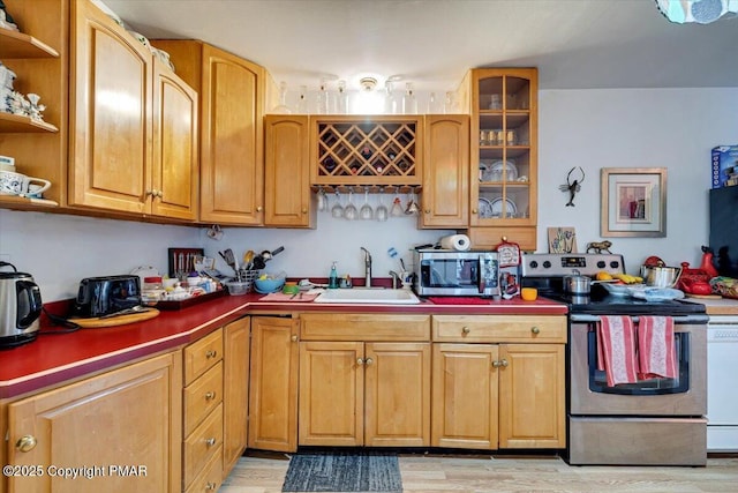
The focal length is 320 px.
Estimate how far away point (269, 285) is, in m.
2.211
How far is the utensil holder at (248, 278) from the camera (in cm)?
229.1
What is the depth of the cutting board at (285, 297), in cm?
197.6
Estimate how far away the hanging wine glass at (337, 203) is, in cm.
242.8
